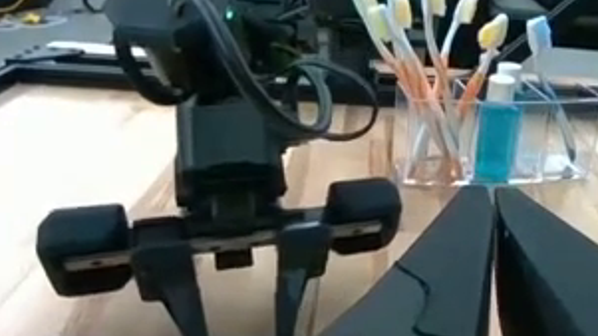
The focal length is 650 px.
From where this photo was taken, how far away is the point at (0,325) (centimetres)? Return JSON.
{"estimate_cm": 39.3}
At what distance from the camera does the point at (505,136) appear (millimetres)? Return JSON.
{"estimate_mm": 503}
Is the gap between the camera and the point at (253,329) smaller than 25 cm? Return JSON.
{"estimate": false}
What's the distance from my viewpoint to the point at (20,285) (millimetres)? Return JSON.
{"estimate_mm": 423}
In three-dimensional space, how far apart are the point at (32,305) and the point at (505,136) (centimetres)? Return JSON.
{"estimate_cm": 34.1}
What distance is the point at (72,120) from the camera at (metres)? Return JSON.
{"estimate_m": 0.616}
